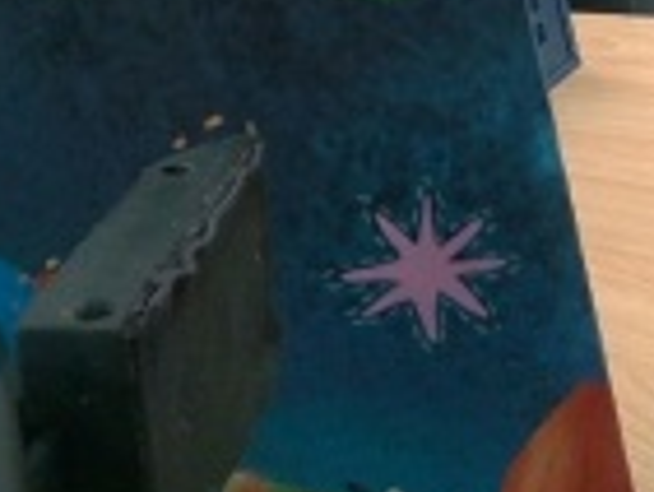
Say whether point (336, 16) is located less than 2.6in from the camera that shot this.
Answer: Nope
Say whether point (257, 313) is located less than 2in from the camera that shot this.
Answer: Nope
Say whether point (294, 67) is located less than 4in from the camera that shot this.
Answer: Nope
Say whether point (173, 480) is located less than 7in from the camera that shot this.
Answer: Yep
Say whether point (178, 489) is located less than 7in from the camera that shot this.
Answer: Yep
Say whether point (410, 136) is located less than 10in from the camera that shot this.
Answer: Yep
